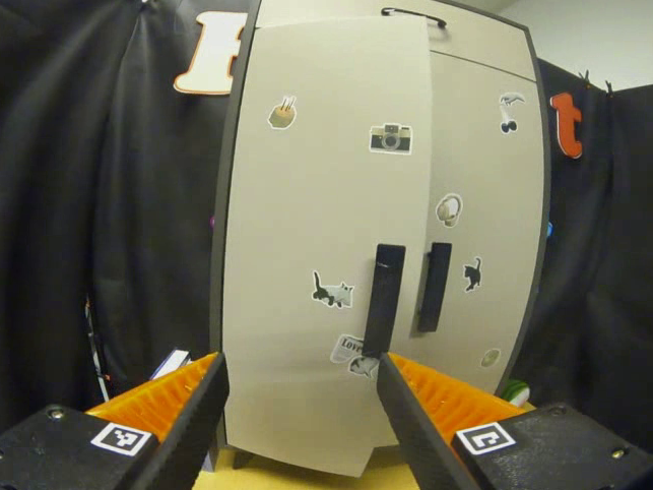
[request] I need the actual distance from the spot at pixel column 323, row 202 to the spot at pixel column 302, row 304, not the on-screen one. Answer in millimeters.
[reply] 150 millimeters
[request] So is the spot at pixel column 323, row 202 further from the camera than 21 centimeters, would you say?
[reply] yes
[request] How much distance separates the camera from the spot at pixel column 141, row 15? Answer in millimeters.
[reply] 621 millimeters
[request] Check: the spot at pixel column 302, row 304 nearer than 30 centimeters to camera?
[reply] no
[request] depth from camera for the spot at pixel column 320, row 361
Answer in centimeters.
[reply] 41.9 centimeters
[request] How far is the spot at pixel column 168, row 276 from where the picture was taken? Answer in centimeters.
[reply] 78.1 centimeters
